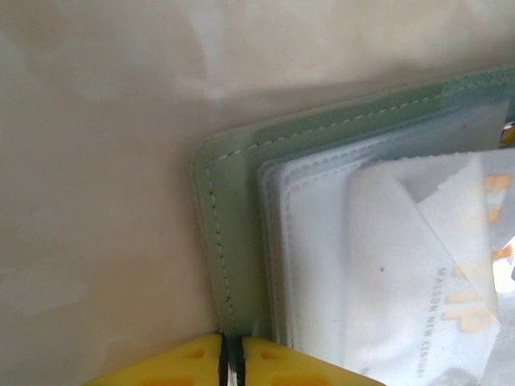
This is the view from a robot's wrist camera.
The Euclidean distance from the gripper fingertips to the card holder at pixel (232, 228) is 3.8 cm.
